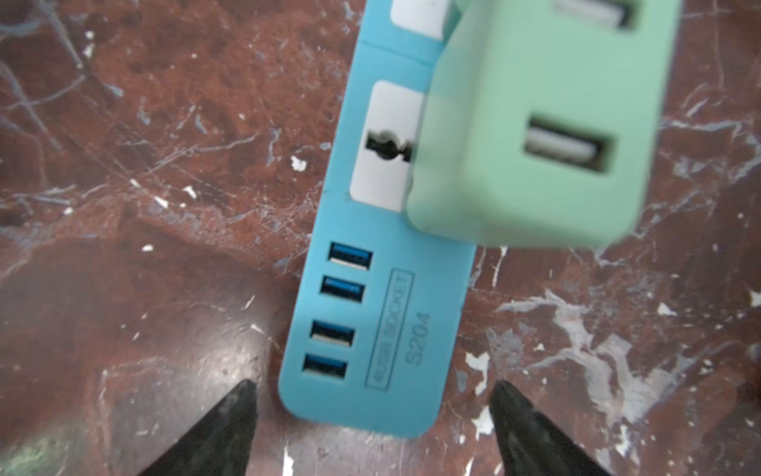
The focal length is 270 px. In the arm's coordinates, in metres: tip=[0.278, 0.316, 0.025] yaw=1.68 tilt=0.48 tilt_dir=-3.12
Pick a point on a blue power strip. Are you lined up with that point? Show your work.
Blue power strip: pixel (384, 280)
Spot straight below the gripper: (367, 393)
Offset right in the image ≈ 0.004 m
Offset up in the image ≈ 0.039 m
Image right, in the arm's axes = (cos(yaw), sin(yaw)) = (cos(1.68), sin(1.68)) = (-0.109, 0.994)
Image up, in the arm's axes = (-sin(yaw), cos(yaw)) = (-0.994, -0.109)
Move = offset right * image right + offset up * image up = 0.004 * (-0.109, 0.994) + 0.039 * (-0.994, -0.109) = (-0.039, 0.000) m
Target = tip + move = (0.278, 0.316) + (-0.039, 0.000) = (0.239, 0.316) m
Length of the move = sqrt((-0.039)^2 + 0.000^2) = 0.039 m
Lined up (within 0.02 m)? 0.039 >= 0.02, so no
